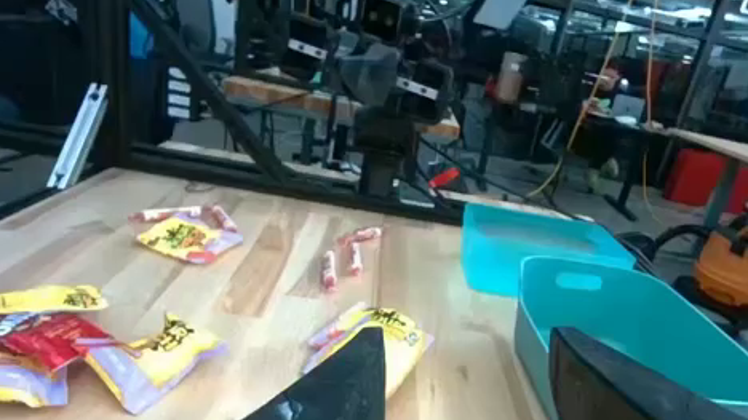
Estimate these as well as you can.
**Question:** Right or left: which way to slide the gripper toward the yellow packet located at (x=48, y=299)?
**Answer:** The answer is left.

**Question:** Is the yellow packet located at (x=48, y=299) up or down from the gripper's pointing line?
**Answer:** It's down.

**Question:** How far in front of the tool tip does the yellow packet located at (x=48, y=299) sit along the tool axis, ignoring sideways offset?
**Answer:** 245 mm more.

